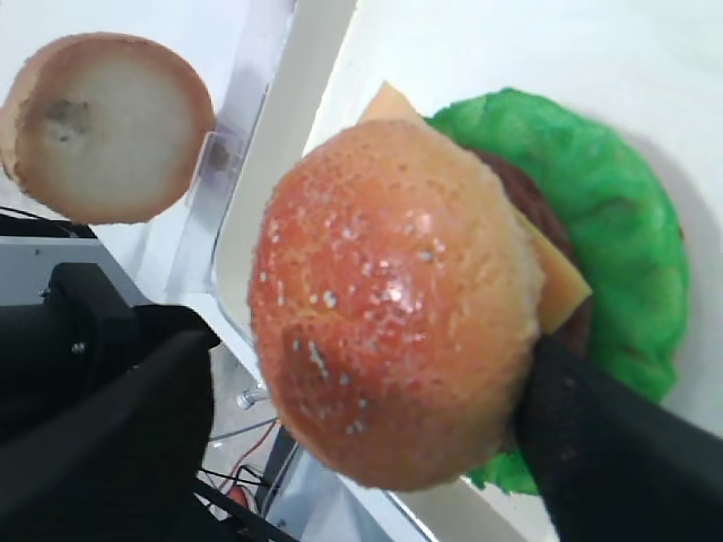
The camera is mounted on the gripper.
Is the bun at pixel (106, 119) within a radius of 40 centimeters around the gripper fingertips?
Yes
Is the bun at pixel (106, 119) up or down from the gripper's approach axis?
Up
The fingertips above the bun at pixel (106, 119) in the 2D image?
No
